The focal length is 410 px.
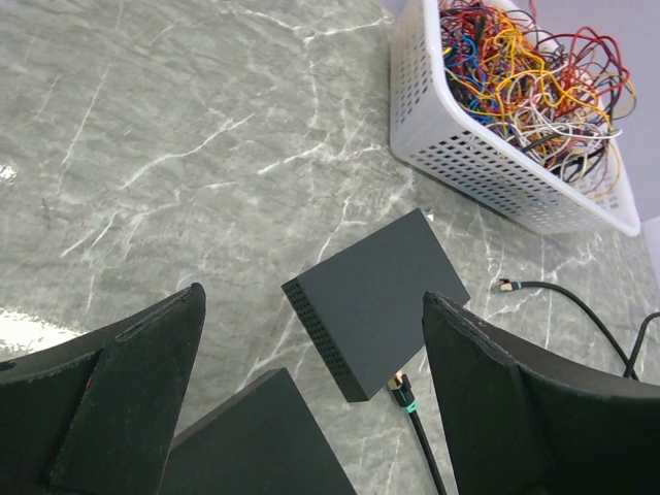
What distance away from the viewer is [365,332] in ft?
0.968

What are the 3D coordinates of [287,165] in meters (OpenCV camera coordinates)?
(-0.035, -0.071, 0.341)

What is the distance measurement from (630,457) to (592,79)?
1.886 feet

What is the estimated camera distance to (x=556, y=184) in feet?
1.241

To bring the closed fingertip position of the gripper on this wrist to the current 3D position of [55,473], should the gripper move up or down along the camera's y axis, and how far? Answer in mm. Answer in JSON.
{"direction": "down", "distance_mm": 23}

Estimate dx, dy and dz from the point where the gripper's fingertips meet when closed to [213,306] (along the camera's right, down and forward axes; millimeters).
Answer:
(-69, 20, 116)

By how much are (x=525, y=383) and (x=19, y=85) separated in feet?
1.014

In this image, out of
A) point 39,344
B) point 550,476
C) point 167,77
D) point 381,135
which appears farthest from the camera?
point 381,135

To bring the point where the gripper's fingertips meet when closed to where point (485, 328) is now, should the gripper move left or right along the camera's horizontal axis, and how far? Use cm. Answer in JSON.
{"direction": "right", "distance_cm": 4.7}

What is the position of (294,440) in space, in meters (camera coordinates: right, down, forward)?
(-0.020, 0.113, 0.238)

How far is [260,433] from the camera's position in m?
0.229

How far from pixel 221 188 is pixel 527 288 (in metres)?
0.385

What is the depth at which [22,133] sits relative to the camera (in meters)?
0.236

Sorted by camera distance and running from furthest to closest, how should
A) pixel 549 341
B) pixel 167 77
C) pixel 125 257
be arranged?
1. pixel 549 341
2. pixel 167 77
3. pixel 125 257

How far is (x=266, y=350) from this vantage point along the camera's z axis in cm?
27.6

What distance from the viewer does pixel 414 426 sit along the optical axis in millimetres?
322

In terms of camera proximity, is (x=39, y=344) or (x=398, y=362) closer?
(x=39, y=344)

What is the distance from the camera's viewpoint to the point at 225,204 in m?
0.296

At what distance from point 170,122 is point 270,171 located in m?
0.083

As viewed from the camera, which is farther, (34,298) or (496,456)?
(34,298)

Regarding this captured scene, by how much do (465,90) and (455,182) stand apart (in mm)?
97

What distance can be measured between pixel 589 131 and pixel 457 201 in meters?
0.144

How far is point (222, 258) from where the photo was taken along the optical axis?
11.04 inches

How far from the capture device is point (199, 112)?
1.018ft

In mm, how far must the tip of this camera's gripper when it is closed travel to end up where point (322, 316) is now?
133

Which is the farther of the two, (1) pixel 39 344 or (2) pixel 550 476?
(1) pixel 39 344

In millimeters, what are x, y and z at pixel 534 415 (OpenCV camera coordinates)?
(36, 29, 69)
